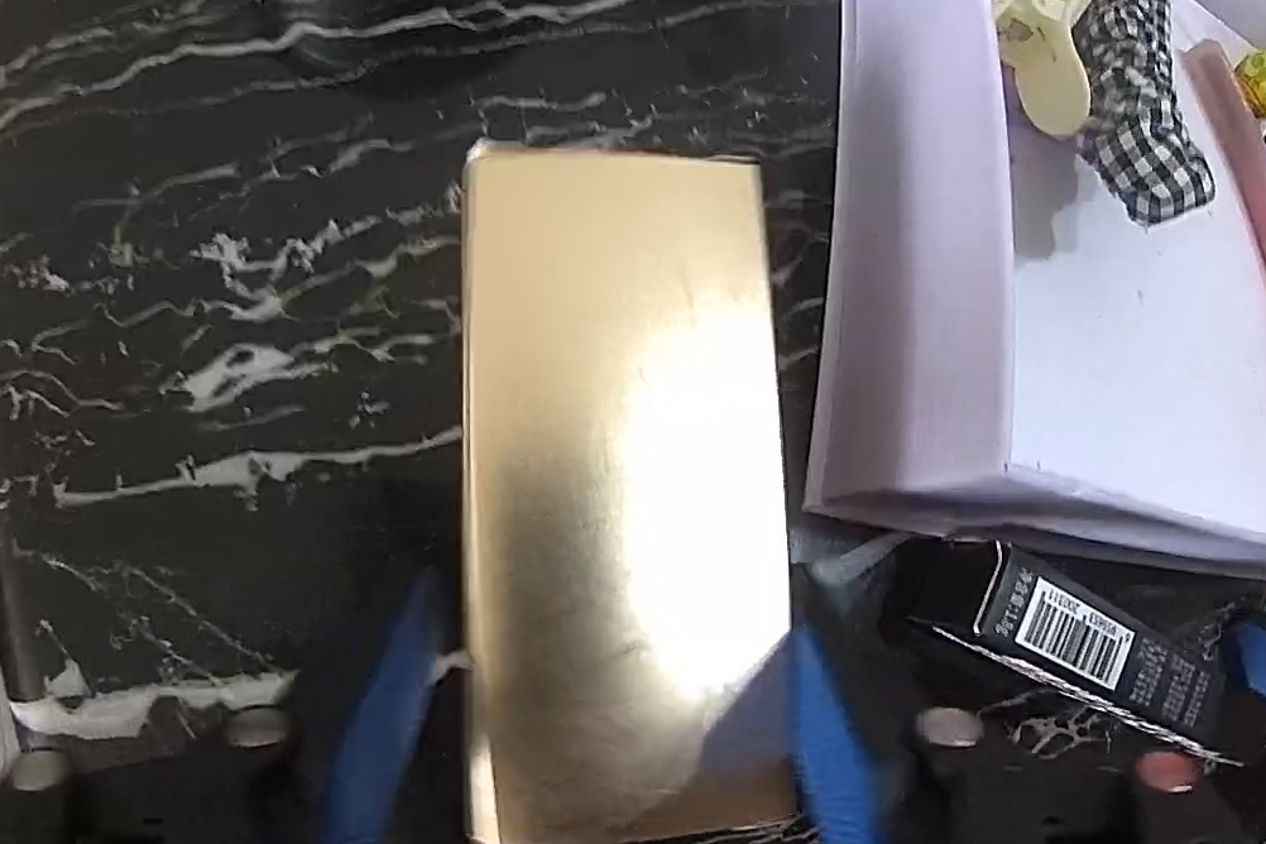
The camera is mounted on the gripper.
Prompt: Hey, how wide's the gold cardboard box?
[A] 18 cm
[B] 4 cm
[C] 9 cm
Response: [B]

